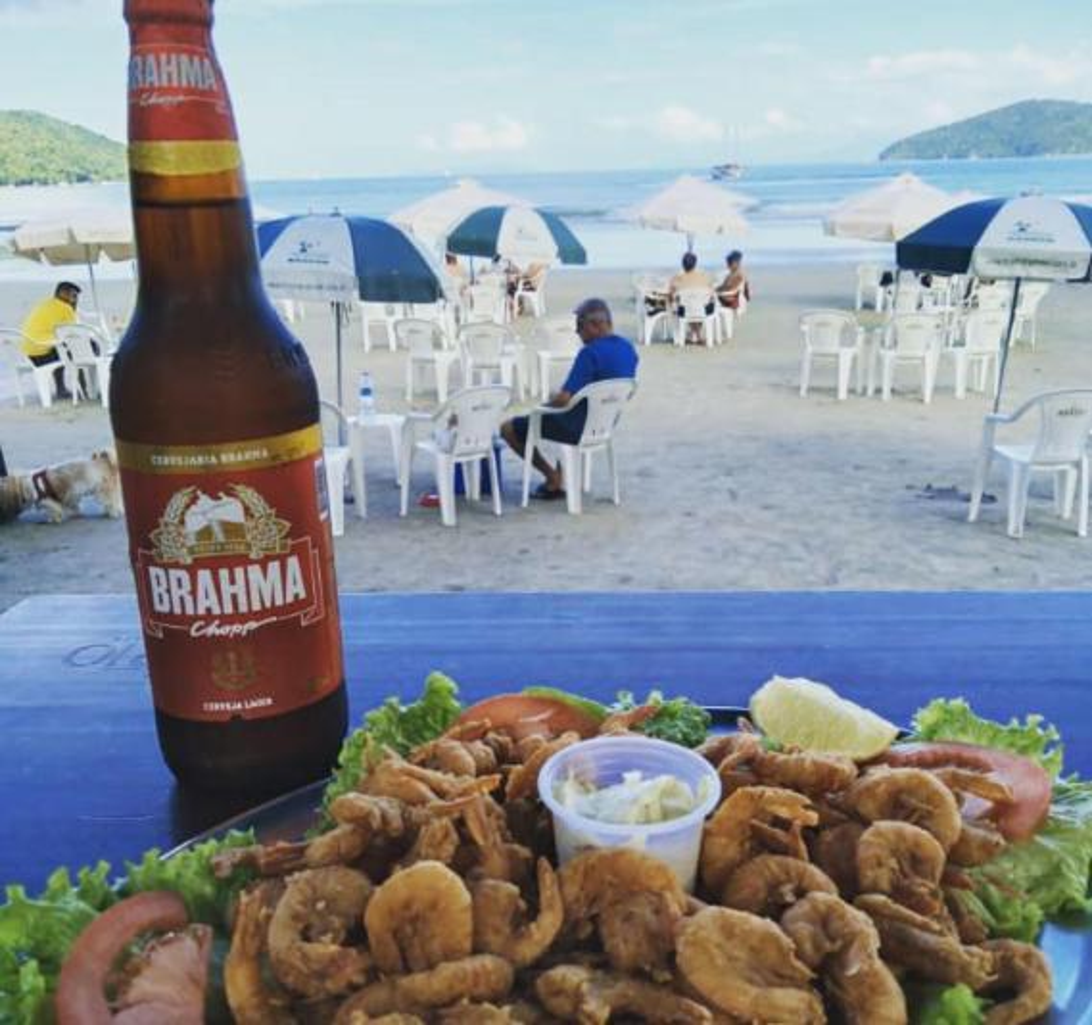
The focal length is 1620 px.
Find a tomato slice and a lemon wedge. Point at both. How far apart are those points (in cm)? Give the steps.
Tomato slice: pixel (1000, 768), depth ≈ 56.0 cm
Lemon wedge: pixel (818, 720), depth ≈ 58.0 cm
Gap across the image ≈ 6.1 cm
Depth gap = 58.0 - 56.0 = 2.0 cm
Distance = √(gap across the image² + depth gap²) = √(6.1² + 2.0²) = 6.4 cm
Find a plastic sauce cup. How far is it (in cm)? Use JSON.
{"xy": [607, 774], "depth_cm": 52.1}
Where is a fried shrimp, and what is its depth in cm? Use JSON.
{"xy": [925, 945], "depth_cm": 46.7}
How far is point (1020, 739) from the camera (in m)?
0.59
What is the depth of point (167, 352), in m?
0.55
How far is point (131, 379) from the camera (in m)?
0.54
